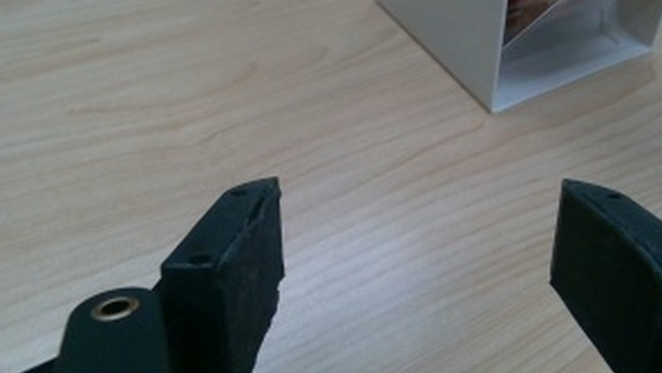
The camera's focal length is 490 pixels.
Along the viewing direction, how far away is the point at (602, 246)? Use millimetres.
80 millimetres

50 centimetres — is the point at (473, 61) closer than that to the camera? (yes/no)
yes

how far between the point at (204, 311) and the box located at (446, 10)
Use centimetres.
23.6 centimetres

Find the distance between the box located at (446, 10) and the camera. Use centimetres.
26.1 centimetres

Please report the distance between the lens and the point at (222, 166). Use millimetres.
235 millimetres

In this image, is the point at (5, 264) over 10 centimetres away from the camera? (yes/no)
yes

